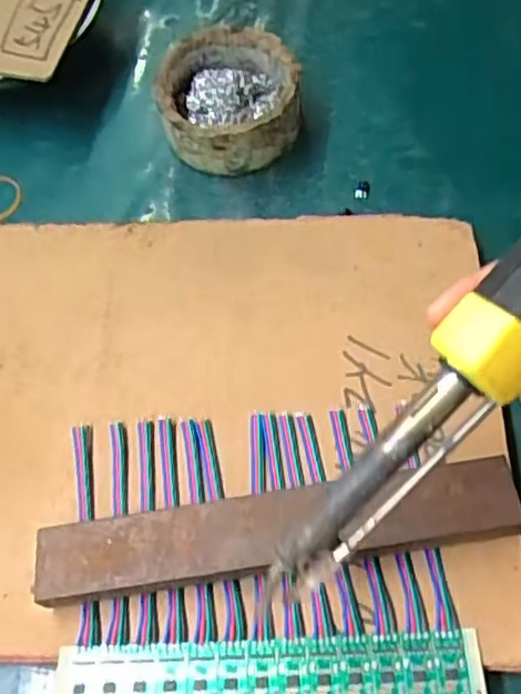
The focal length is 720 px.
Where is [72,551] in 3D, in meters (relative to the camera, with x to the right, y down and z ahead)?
(-0.077, 0.083, 0.298)

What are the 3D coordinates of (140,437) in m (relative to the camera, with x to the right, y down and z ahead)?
(-0.056, 0.042, 0.337)

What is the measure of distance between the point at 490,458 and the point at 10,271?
0.260m

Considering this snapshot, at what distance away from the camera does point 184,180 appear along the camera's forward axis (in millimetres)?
433

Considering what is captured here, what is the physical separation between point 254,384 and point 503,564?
0.440 ft

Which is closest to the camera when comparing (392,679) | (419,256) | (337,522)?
(337,522)

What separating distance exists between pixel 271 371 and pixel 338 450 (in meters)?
0.052

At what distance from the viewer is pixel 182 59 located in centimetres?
43.1

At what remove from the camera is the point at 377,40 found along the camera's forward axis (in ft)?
1.524

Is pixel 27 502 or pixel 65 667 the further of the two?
pixel 27 502

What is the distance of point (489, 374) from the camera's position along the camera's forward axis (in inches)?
8.75

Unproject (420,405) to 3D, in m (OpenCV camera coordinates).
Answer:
(0.052, 0.019, 0.235)

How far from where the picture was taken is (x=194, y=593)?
300mm

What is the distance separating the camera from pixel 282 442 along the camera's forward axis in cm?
33.0

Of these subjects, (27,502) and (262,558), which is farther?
(27,502)

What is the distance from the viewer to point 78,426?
341 mm

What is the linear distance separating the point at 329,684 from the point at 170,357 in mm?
160

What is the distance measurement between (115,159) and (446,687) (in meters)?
0.346

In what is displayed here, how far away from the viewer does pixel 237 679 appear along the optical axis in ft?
0.929

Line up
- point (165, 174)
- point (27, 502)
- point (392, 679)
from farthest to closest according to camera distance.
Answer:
1. point (165, 174)
2. point (27, 502)
3. point (392, 679)

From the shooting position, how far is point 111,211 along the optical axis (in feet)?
1.444

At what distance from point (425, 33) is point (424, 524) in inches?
13.23

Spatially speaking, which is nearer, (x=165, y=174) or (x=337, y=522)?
(x=337, y=522)
